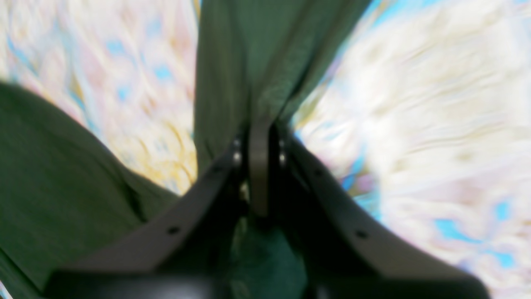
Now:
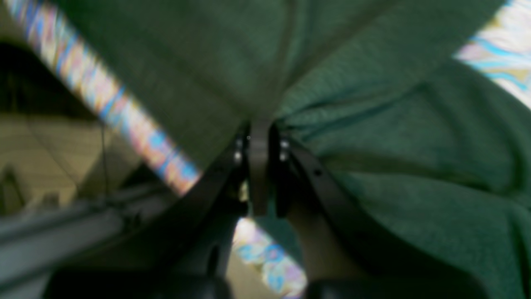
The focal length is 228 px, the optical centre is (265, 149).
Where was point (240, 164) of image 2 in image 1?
on the gripper
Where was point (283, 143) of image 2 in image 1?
on the gripper
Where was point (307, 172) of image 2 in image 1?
on the gripper
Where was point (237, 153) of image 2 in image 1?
on the gripper
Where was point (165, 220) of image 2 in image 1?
on the gripper
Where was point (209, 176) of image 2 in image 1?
on the gripper
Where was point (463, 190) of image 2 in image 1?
out of view
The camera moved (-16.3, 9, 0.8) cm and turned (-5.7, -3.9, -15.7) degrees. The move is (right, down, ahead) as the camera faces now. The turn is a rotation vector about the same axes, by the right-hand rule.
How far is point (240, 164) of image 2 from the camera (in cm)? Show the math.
Match in image 1: it moves with the camera, so can't triangulate
Depth ≈ 9.1 cm
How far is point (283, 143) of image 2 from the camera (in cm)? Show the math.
Match in image 1: it moves with the camera, so can't triangulate
Depth ≈ 9.7 cm
